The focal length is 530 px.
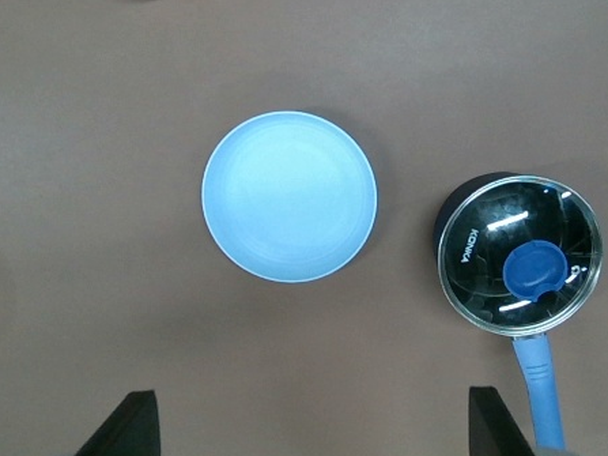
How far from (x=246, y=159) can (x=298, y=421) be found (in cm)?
33.7

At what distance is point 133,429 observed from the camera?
0.138 metres

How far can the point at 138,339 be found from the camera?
26.75 inches

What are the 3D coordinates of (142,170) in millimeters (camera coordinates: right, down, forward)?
(-189, -68, 635)

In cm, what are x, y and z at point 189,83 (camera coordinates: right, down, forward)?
(-13.0, -16.5, 60.7)

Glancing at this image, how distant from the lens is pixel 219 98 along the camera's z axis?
0.608 meters

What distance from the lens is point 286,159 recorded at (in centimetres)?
61.0

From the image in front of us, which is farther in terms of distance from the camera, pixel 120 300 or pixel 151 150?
pixel 120 300

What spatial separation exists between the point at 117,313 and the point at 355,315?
294 mm

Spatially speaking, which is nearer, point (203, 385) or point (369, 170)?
point (369, 170)

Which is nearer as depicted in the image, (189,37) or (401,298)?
(189,37)

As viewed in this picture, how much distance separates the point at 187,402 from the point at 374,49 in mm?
491

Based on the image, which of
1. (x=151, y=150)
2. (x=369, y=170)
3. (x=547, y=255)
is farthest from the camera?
(x=151, y=150)

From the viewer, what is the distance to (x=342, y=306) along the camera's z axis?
0.647m

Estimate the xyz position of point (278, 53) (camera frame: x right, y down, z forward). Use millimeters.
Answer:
(-29, -197, 590)

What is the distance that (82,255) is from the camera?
664 mm

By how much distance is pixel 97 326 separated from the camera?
0.681 metres

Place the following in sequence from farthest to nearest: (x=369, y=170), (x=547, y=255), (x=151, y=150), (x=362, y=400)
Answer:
(x=362, y=400) → (x=151, y=150) → (x=369, y=170) → (x=547, y=255)

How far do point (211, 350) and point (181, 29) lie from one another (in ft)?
1.261

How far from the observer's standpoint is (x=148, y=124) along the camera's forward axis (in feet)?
2.041

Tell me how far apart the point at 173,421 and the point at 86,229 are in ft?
0.875

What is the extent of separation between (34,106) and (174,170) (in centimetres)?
17.6

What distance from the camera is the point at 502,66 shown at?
56.7 cm
